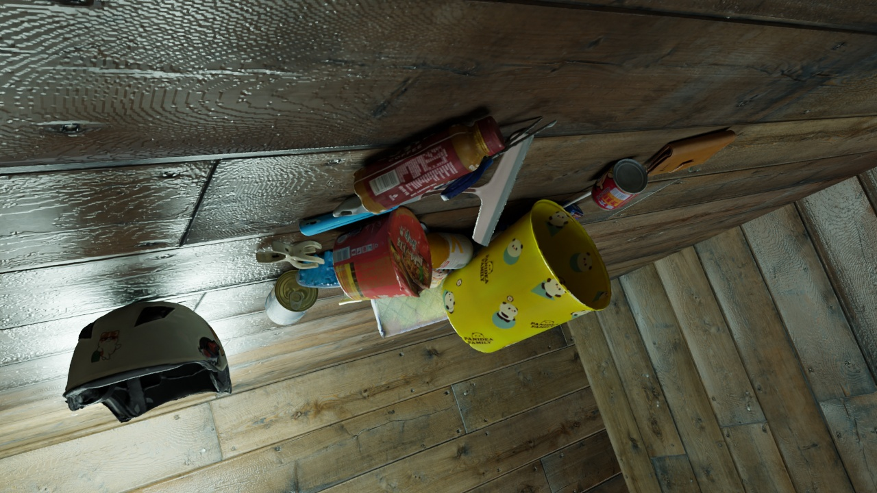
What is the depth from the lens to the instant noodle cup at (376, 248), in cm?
94.9
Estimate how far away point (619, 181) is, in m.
1.075
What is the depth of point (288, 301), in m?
1.088
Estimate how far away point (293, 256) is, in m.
0.925
